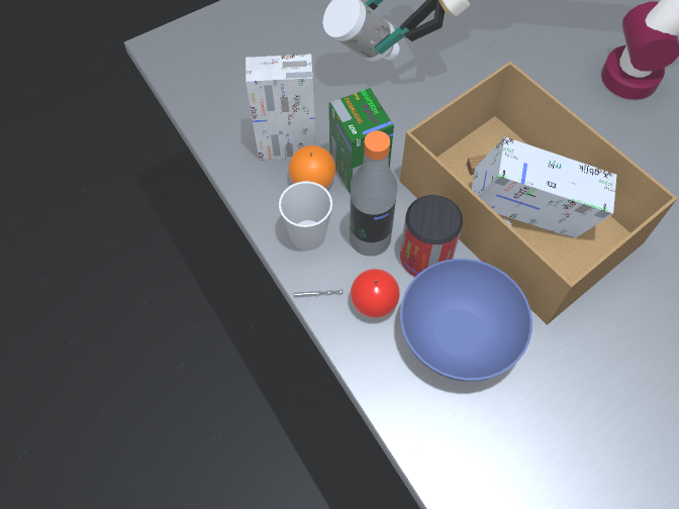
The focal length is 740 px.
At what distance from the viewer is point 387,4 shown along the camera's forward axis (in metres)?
1.276

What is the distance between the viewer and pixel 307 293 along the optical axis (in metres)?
1.012

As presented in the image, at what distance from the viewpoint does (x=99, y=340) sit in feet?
5.628

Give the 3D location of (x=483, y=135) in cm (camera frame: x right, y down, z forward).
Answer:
(22.3, -18.4, 114.1)

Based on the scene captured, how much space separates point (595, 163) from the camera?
1032 mm

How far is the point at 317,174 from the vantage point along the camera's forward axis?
104.6 centimetres

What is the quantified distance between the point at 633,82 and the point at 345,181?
0.479 meters

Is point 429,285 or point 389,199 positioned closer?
point 389,199

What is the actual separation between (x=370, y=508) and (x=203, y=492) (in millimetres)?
354

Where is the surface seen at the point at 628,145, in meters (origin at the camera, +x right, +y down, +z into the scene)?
(0.445, -0.167, 1.135)

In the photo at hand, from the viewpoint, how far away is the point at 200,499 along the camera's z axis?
154.9 centimetres

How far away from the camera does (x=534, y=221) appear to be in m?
1.035

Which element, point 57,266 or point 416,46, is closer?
point 416,46

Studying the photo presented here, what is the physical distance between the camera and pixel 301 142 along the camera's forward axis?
1.091m

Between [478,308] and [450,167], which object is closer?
[478,308]

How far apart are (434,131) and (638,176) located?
0.279 metres

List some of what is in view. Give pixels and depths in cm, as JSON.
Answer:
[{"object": "bottle", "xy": [373, 198], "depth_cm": 91.7}, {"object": "box", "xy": [281, 104], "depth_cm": 101.1}]

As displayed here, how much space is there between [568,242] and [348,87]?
426 mm
